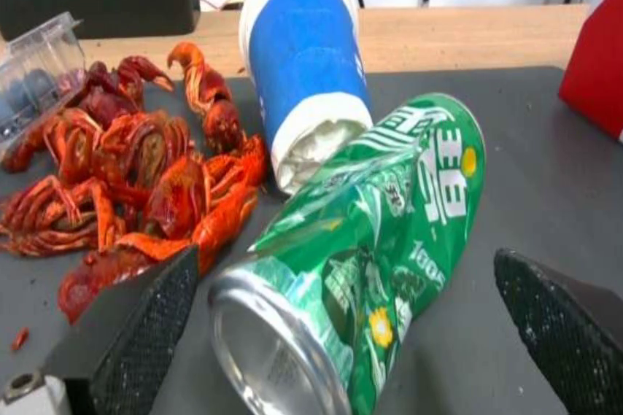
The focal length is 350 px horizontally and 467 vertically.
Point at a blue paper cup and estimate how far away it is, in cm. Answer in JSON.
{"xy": [306, 79], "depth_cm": 20.6}
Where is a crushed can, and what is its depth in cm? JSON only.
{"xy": [362, 268], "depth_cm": 11.1}
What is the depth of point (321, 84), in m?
0.203
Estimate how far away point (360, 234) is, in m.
0.114
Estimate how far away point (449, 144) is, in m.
0.159
